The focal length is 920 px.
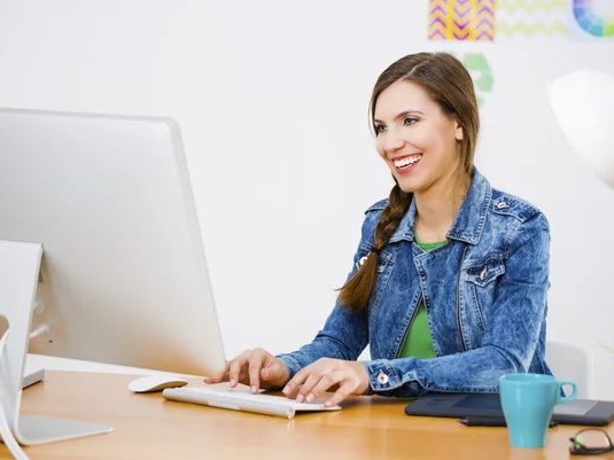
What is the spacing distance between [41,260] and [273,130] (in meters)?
2.17

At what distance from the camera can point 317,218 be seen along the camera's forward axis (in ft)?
11.0

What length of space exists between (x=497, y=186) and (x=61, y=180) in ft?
7.52

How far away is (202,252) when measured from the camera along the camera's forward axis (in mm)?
1190

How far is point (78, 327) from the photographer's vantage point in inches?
50.4

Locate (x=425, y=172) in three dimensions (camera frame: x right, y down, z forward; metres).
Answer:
(0.24, -0.12, 1.87)

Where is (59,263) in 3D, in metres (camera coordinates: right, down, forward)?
(-0.33, 0.04, 1.23)

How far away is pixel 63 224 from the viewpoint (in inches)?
47.4

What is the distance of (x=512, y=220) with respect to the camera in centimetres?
177

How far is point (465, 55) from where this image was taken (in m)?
3.25

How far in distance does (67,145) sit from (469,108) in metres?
1.00

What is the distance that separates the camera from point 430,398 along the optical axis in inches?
59.6

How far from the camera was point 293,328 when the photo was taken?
11.0 ft

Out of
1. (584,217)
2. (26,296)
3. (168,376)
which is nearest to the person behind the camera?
(26,296)

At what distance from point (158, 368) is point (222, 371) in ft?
0.32

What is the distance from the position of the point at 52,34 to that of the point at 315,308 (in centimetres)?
143

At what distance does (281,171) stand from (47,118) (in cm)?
221

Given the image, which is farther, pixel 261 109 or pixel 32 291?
pixel 261 109

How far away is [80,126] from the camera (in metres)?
1.17

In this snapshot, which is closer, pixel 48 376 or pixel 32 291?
pixel 32 291

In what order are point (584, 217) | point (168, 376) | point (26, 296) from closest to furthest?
point (26, 296)
point (168, 376)
point (584, 217)

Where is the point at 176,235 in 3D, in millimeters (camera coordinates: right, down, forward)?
(-166, 7, 1173)

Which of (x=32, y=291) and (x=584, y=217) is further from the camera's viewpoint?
(x=584, y=217)
